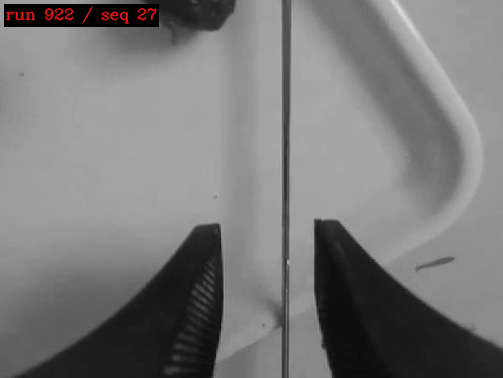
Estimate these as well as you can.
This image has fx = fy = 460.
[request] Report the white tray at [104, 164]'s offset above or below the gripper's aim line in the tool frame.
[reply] The white tray at [104, 164] is 1.0 centimetres up.
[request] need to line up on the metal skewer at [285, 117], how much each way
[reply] Adjust 0.6 centimetres right and 2.6 centimetres up.
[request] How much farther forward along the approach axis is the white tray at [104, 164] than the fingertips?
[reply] 3.6 centimetres.
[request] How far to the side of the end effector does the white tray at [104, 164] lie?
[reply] 5.3 centimetres left.
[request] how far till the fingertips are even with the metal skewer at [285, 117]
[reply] 3.6 centimetres from the fingertips.
